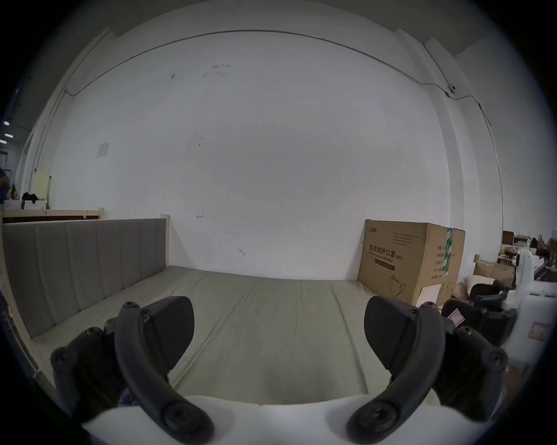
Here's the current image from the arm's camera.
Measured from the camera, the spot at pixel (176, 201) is 42.4 in away.
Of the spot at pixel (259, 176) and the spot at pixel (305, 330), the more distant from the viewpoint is the spot at pixel (259, 176).
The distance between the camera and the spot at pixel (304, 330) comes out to 21.8 in.
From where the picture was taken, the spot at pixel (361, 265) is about 47.0 in away.
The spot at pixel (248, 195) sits 44.1 in from the camera.
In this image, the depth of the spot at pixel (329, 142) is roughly 45.1 in.
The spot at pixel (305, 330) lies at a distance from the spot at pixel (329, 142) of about 49.0 in.
